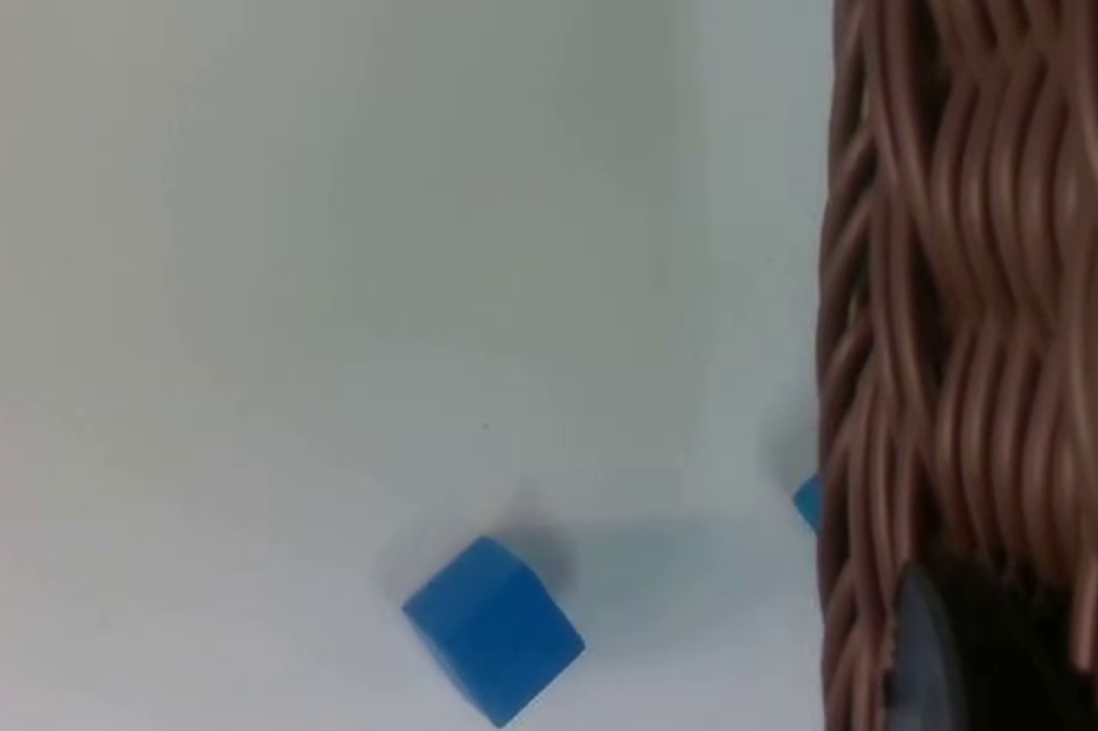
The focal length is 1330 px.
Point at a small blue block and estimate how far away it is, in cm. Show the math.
Pixel: (483, 612)
Edge pixels: (444, 570), (546, 686)
Size in pixels = √((546 − 444)² + (686 − 570)²) = 154 px
Actual size ≈ 3.8 cm
Depth = focal length × actual size / size in pixels = 1330 × 3.8 / 154 = 32.8 cm
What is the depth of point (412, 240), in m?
0.339
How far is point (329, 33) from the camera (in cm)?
32.8
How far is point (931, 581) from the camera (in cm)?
10.7
